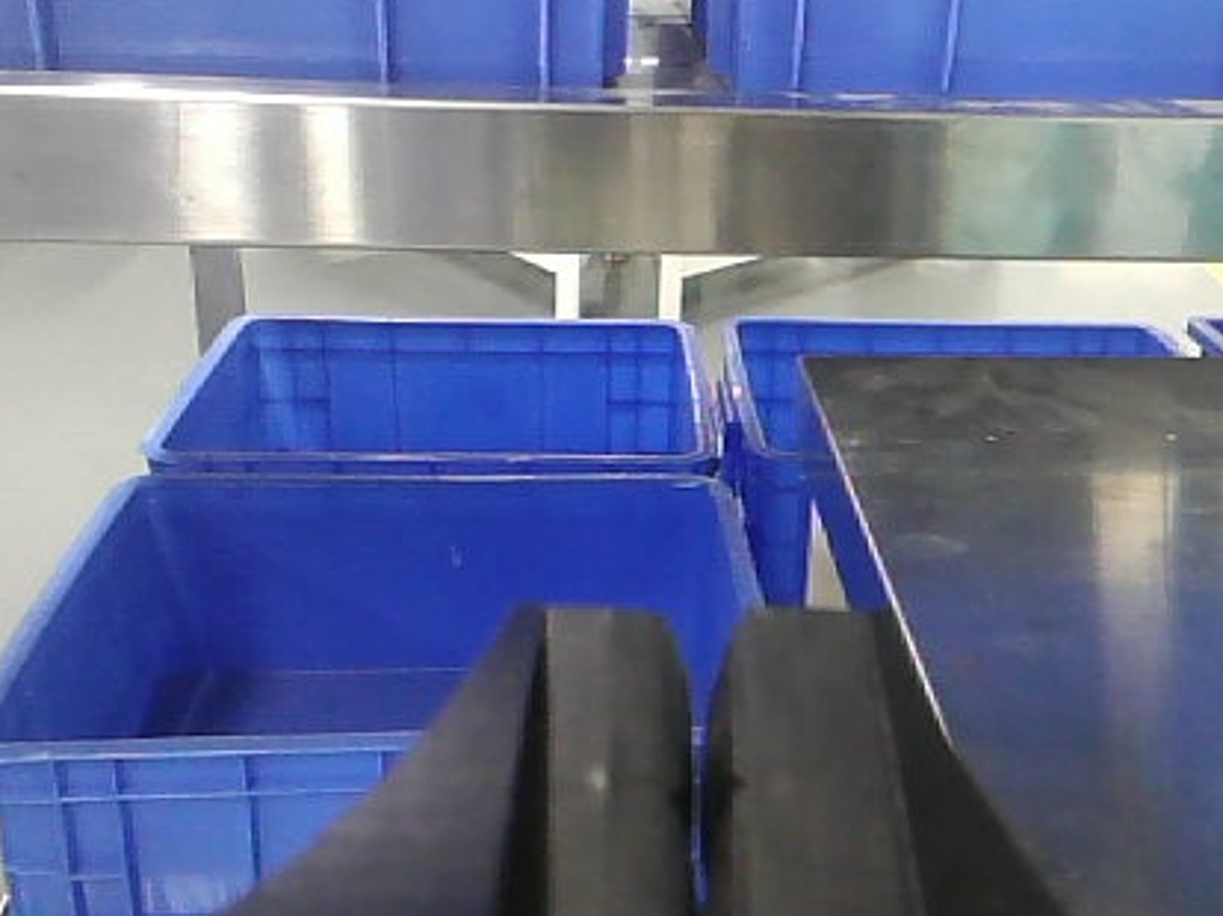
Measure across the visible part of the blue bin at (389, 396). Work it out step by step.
Actual span ≈ 43.8 cm
Edges: (182, 394), (707, 400)
Span in pixels = √((707 − 182)² + (400 − 394)²) = 525 px
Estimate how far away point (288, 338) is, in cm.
134.0
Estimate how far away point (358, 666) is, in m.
1.08
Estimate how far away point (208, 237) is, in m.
0.57
